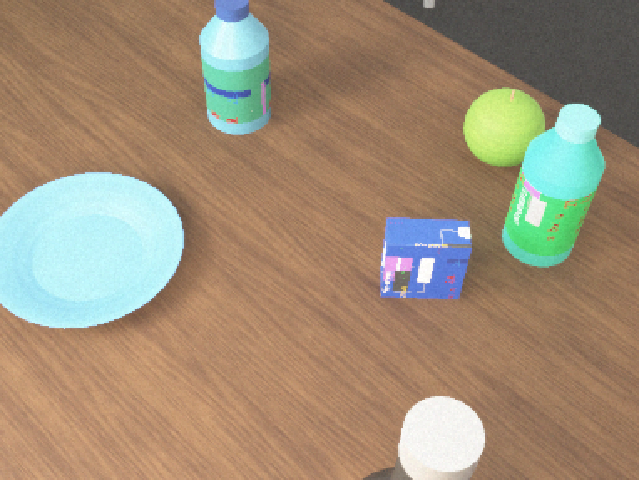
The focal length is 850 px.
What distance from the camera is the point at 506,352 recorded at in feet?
2.259

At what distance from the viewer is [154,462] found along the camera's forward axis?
62.3cm

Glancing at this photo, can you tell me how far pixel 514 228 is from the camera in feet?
2.395

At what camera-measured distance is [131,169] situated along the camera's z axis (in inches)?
31.69

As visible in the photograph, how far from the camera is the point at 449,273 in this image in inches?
27.17

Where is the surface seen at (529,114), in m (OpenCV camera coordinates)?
(0.188, -0.112, 0.770)

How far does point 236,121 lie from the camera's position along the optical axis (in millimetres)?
823

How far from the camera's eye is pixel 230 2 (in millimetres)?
749

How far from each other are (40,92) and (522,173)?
49.3 centimetres

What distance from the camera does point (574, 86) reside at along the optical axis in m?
1.901

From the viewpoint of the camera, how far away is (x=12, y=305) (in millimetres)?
684

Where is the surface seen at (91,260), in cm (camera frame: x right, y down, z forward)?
(-19.7, 1.7, 73.2)

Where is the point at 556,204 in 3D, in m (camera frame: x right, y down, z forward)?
(0.187, -0.028, 0.680)
